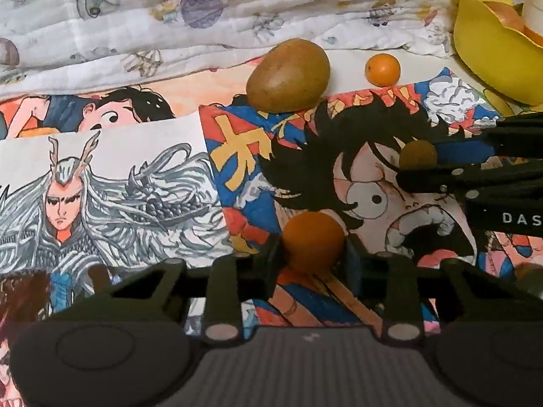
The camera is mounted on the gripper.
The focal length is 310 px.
If the large brown fruit located at x=290, y=81 were pushed directly away from the small orange fruit located at x=383, y=68, would it move to the left or right in the image?
=> Left.
Want the small orange fruit located at x=383, y=68 closer to the image centre? Push it from which side, right or left?
=> Right.
